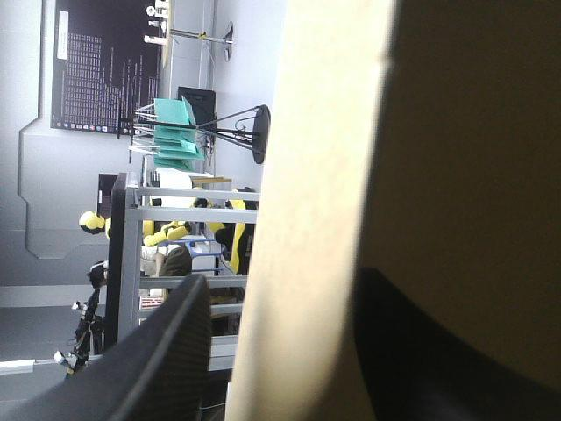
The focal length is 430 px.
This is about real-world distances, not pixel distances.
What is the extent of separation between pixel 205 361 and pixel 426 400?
6.1cm

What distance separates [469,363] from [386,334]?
0.066 ft

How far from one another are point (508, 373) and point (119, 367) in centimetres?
6.4

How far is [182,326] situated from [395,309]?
0.045 m

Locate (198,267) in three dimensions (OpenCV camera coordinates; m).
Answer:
(-0.828, 0.831, 4.587)

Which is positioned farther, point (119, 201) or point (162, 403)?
point (119, 201)

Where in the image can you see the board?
(306, 175)

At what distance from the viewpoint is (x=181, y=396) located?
90mm

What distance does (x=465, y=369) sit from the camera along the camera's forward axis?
0.071 m

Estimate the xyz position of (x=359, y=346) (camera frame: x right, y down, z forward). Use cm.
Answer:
(2.1, 4.0, 11.1)

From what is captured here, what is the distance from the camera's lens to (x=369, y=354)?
0.338 ft

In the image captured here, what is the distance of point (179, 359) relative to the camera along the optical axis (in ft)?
0.291

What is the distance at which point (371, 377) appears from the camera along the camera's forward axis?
0.102 m

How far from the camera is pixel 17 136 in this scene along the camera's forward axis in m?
5.113

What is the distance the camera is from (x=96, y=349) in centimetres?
238.8

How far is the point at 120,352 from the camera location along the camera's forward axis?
79mm
